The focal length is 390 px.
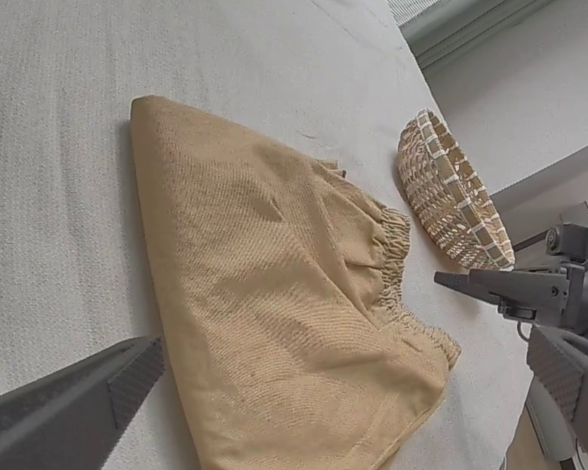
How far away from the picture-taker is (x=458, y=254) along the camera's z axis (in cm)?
50.6

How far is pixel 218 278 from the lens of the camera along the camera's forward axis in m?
0.20

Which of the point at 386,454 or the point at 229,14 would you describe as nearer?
the point at 386,454

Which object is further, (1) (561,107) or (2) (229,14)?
(1) (561,107)

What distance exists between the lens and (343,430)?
0.690 feet

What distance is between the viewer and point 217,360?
18.2cm

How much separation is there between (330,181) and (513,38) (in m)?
1.96

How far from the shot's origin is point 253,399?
18.6 cm

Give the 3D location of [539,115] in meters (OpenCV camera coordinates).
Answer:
(1.210, -0.548, 1.635)

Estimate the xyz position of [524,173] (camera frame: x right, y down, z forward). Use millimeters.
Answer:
(1138, -267, 1719)

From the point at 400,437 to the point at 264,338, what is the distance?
4.45 inches

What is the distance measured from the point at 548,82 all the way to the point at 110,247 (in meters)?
2.07

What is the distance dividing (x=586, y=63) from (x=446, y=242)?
1746 mm

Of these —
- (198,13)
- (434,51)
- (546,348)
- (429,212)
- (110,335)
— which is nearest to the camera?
(546,348)

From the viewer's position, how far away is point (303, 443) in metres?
0.19

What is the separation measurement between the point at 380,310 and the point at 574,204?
2.29m

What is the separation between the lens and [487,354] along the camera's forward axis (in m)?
0.56

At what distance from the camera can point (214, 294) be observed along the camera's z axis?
19.4 cm

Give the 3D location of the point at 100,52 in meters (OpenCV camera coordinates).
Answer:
(-0.128, -0.111, 0.220)

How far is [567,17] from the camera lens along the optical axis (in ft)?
4.82

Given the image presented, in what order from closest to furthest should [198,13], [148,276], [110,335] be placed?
[110,335], [148,276], [198,13]

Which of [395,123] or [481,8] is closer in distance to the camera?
[395,123]

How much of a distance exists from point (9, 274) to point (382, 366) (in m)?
0.21
